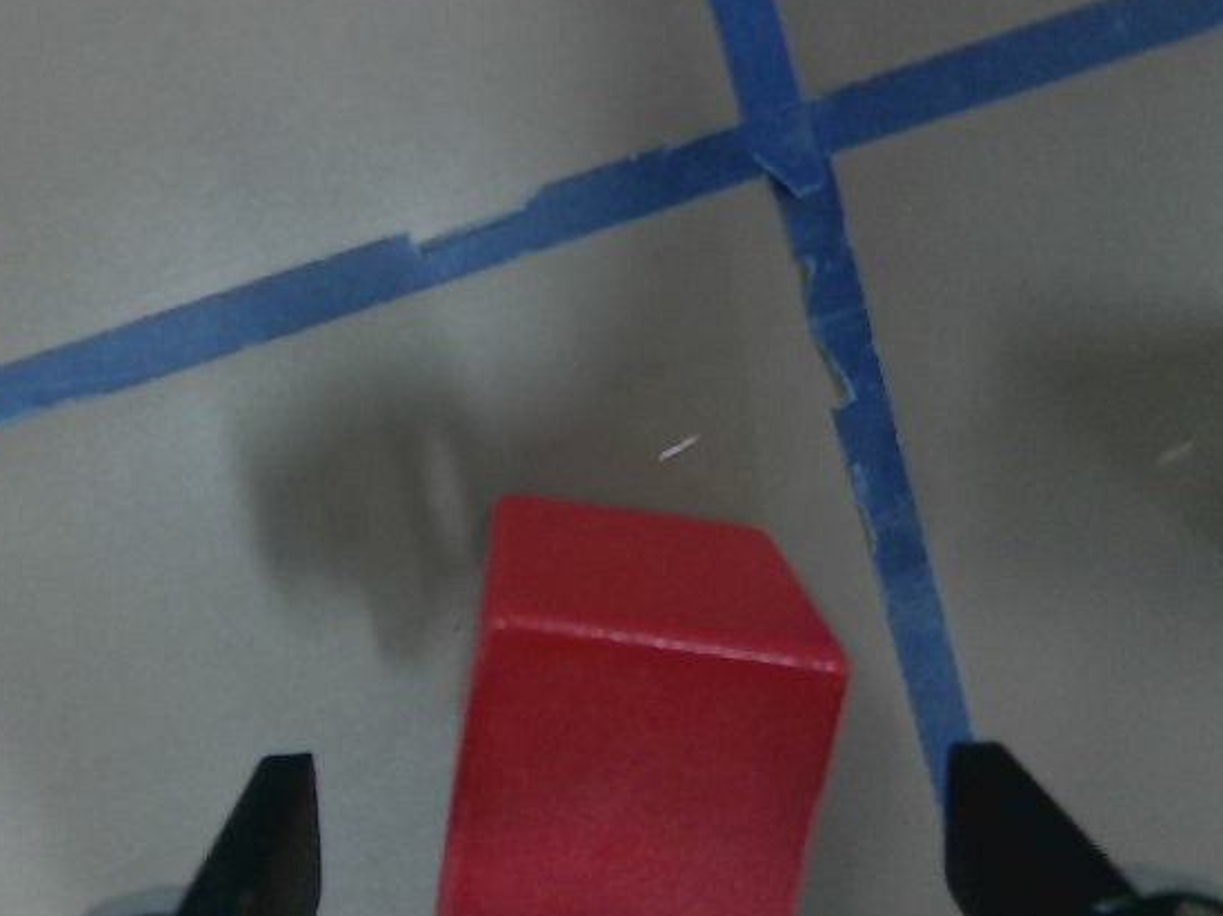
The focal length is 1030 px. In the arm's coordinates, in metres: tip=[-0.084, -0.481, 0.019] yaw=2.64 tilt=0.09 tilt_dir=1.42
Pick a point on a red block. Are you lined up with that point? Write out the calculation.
Red block: pixel (641, 732)
Going straight down, the gripper lands at: (624, 771)
Offset right in the picture ~ 0.001 m
Offset up in the picture ~ 0.019 m
Picture right, in the arm's axes = (cos(yaw), sin(yaw)) = (cos(2.64), sin(2.64)) = (-0.877, 0.481)
Picture up, in the arm's axes = (-sin(yaw), cos(yaw)) = (-0.481, -0.877)
Move = offset right * picture right + offset up * picture up = 0.001 * (-0.877, 0.481) + 0.019 * (-0.481, -0.877) = (-0.010, -0.016) m
Goal = tip + move = (-0.084, -0.481) + (-0.010, -0.016) = (-0.094, -0.497) m
Distance to move = sqrt((-0.010)**2 + (-0.016)**2) = 0.019 m
Lined up (within 0.02 m)? 0.019 < 0.02, so yes
